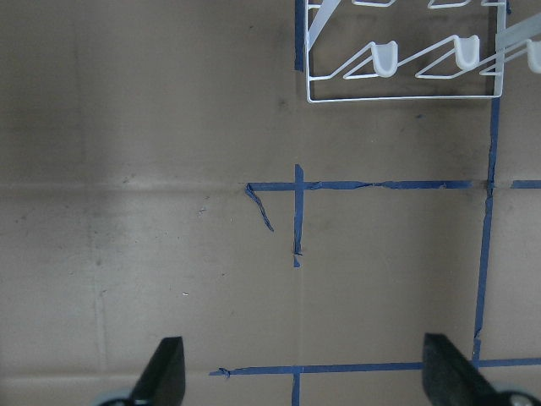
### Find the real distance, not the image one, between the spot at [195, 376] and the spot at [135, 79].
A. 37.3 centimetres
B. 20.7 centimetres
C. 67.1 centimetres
A.

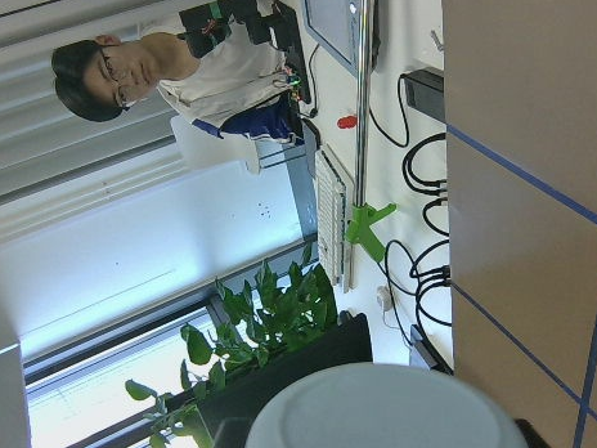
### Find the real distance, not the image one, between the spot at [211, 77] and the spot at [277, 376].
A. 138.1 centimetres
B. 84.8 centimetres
B.

